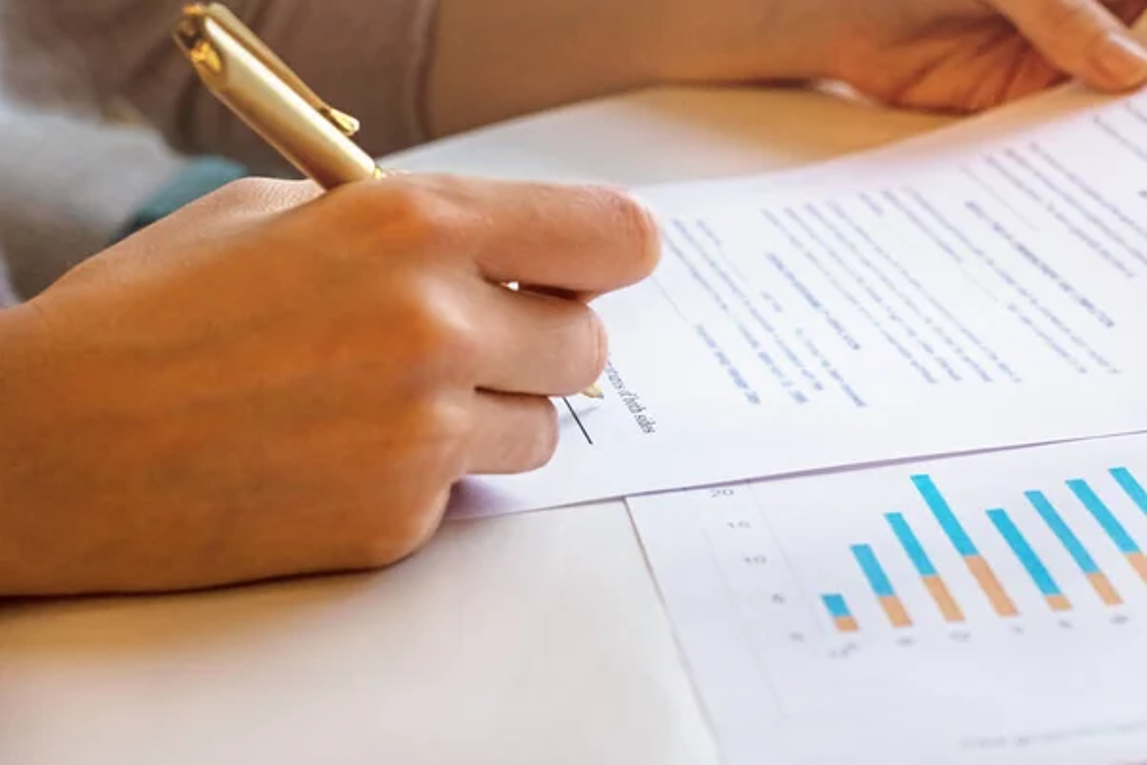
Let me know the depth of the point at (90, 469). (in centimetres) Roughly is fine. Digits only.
49
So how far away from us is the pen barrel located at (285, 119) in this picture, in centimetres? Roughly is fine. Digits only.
48
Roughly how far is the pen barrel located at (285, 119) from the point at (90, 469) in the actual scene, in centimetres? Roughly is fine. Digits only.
10
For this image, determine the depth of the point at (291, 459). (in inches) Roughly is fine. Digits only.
19
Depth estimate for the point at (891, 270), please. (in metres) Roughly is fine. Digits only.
0.63
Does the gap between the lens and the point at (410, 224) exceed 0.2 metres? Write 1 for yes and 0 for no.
1
